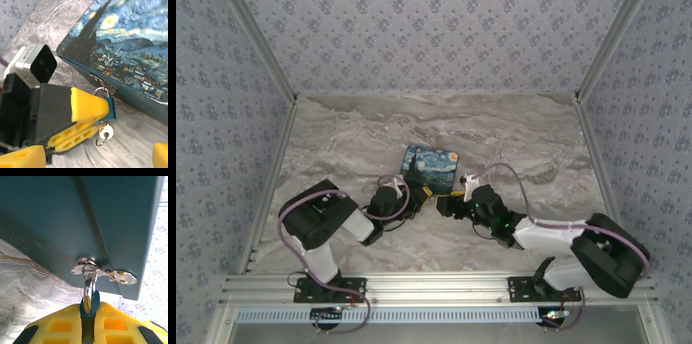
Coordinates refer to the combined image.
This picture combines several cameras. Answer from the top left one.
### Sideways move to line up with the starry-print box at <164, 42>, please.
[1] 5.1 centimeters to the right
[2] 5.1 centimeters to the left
[1]

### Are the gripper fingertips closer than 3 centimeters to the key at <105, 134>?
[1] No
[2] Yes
[1]

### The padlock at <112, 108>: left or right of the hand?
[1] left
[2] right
[2]

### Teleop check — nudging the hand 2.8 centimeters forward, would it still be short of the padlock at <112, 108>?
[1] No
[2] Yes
[2]

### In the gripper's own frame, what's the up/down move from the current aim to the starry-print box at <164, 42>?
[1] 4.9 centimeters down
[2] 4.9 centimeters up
[2]

